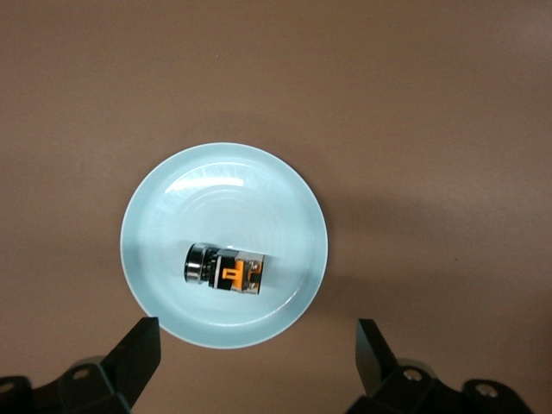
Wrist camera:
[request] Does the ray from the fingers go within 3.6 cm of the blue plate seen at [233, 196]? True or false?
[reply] False
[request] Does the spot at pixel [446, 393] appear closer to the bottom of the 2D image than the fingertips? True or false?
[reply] True
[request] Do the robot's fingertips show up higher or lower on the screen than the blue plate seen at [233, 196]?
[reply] Lower
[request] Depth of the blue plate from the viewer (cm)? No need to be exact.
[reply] 31 cm
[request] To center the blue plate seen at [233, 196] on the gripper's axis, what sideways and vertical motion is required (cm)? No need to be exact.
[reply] Left by 3 cm; up by 6 cm
